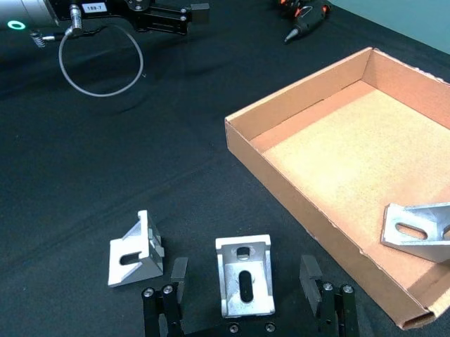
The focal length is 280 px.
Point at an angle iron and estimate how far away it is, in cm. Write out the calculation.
Position in the image: (244, 284)
Opposite edges: (219, 278), (270, 274)
Apparent span = √((270 − 219)² + (278 − 274)²) = 51 px
True span ≈ 3.4 cm
Depth = focal length × true span / apparent span = 280 × 3.4 / 51 = 18.7 cm
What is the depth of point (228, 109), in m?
0.32
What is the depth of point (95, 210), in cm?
24.6
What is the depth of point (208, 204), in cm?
24.3
